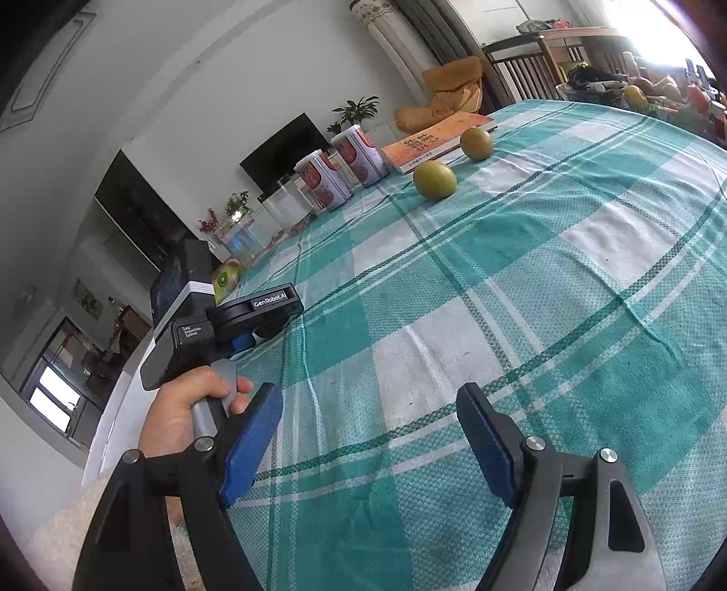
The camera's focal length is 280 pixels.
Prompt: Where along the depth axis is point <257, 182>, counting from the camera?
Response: 257.1 cm

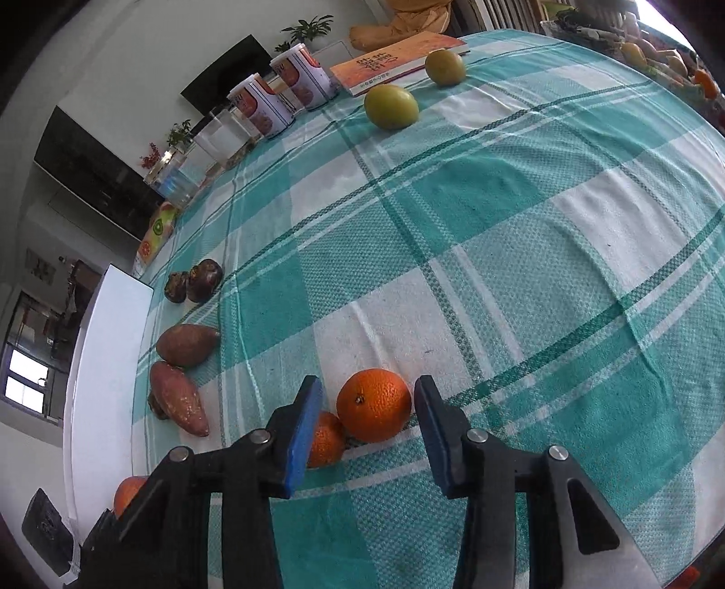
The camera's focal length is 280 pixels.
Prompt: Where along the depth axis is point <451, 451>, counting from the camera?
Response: 7.1 cm

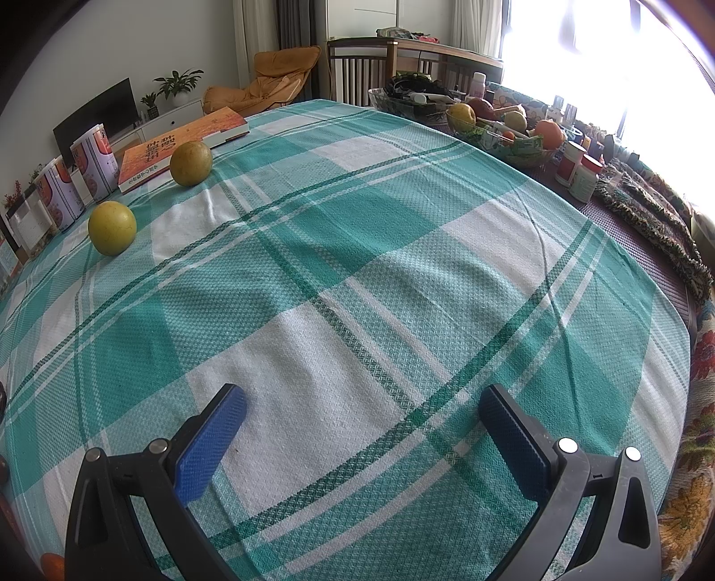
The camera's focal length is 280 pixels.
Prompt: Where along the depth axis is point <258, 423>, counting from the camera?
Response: 10.3 cm

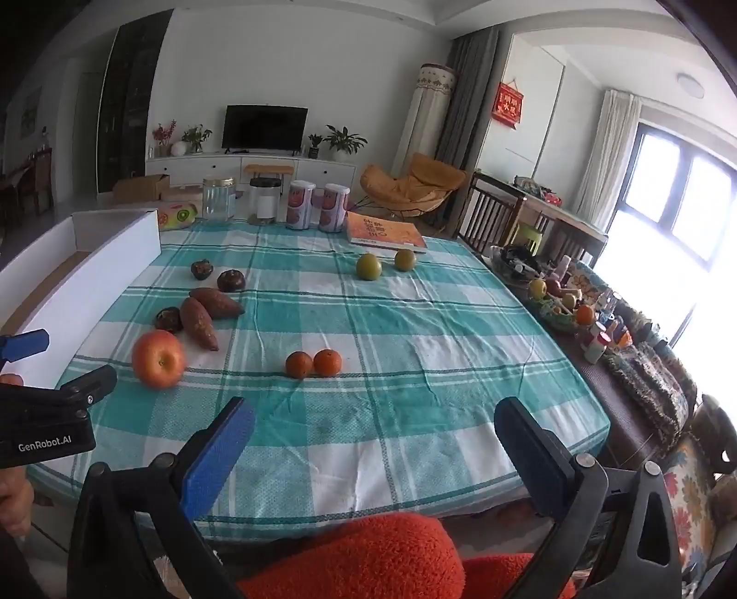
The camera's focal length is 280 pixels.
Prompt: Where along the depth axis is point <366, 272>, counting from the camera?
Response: 53.5 cm

